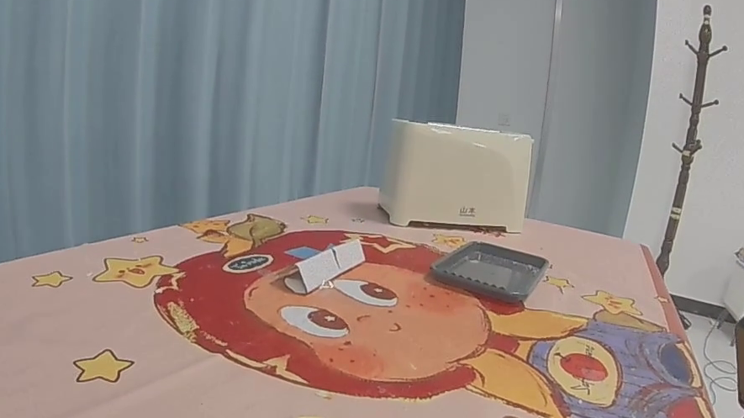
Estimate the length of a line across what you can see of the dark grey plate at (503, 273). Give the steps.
Real size ≈ 11.1 cm
Opposite edges: (441, 257), (538, 283)
Size in the image = sqrt((538 - 441)^2 + (283 - 257)^2) = 100 px
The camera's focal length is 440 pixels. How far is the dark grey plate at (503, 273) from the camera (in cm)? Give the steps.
Depth = focal length * real size / size in the image = 440 * 11.1 / 100 = 48.8 cm
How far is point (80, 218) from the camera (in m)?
0.94
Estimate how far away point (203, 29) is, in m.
1.10
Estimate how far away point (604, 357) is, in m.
0.31
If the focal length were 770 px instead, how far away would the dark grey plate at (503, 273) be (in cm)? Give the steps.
Depth = focal length * real size / size in the image = 770 * 11.1 / 100 = 85.5 cm
